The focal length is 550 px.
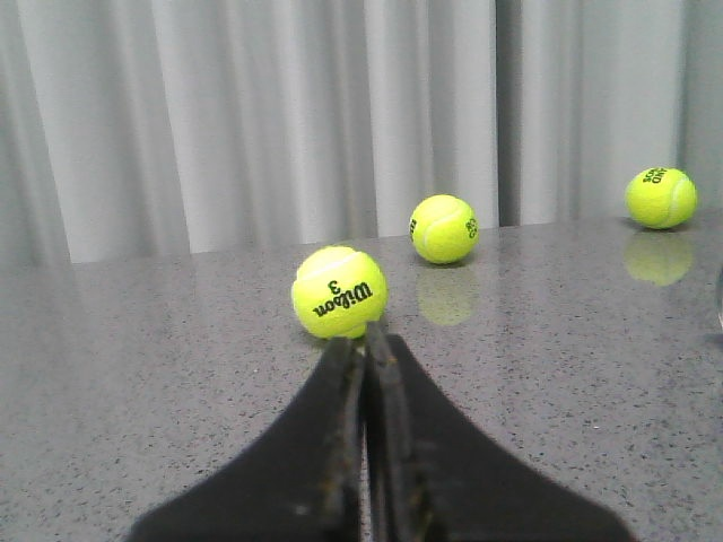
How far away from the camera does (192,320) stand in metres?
0.469

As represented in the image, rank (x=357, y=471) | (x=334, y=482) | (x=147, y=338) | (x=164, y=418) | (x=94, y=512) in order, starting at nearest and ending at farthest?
(x=334, y=482) → (x=357, y=471) → (x=94, y=512) → (x=164, y=418) → (x=147, y=338)

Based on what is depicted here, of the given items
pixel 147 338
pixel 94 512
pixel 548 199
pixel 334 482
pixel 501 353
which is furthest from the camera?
pixel 548 199

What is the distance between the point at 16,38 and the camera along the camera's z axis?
615 mm

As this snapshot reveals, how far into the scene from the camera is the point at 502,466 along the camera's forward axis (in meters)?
0.069

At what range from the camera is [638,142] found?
66.1 centimetres

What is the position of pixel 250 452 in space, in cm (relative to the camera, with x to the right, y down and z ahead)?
(-1.5, 2.7, 7.3)

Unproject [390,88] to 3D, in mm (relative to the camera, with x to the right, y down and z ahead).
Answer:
(32, -179, 630)

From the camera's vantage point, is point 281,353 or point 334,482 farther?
point 281,353

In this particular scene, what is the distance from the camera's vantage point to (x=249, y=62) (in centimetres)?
64.1

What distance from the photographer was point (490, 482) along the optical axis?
6.6 cm

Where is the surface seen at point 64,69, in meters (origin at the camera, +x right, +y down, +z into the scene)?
(-0.329, -0.195, 0.617)

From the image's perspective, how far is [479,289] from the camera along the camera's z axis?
0.477 m

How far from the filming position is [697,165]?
2.271 feet

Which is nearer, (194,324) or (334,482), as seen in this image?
(334,482)

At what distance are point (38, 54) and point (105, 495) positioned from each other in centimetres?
52.2

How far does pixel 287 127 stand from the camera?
25.44 inches

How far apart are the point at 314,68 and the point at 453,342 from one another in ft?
1.245

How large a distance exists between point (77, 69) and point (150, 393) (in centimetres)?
43.6

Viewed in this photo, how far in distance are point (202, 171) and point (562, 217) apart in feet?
1.443

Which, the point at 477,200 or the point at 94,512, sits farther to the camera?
the point at 477,200

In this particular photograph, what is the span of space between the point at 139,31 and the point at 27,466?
491 millimetres

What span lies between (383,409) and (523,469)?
27 mm
